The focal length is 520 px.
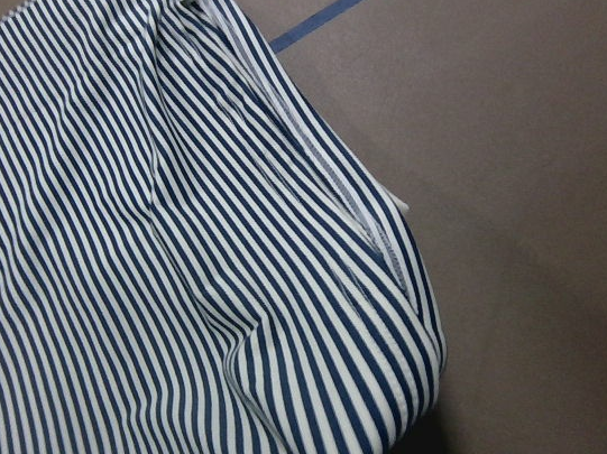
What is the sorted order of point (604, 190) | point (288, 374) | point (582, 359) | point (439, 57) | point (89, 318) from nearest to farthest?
point (288, 374), point (582, 359), point (604, 190), point (89, 318), point (439, 57)

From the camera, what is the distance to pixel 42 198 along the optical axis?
1.124 ft

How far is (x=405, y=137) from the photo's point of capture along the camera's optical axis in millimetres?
331

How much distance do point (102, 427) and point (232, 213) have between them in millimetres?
148

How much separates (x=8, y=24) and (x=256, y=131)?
0.226 metres

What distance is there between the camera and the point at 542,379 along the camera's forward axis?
27.8 cm

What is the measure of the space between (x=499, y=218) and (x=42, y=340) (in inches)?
11.46

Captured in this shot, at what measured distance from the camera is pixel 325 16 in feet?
1.203

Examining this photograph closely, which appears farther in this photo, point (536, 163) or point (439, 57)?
point (439, 57)

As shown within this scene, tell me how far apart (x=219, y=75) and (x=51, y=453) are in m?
0.257

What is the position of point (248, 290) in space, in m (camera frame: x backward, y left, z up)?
(-0.289, 0.031, -0.036)

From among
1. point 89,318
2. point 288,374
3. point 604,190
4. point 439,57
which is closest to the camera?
point 288,374

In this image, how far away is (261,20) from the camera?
0.374 meters

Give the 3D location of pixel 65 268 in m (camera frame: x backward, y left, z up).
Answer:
(-0.328, 0.151, -0.026)

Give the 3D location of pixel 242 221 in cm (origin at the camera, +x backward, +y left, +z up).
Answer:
(-30.9, 3.6, 0.3)

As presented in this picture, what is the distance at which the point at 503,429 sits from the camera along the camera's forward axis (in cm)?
27.4

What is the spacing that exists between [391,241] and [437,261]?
0.120 ft

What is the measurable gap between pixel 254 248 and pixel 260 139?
7.3cm

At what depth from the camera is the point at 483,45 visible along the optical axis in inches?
13.34

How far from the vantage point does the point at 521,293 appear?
292 mm

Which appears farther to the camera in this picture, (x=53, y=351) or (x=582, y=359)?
(x=53, y=351)

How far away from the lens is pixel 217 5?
0.363m

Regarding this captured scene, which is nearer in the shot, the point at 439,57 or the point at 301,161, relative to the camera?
the point at 301,161
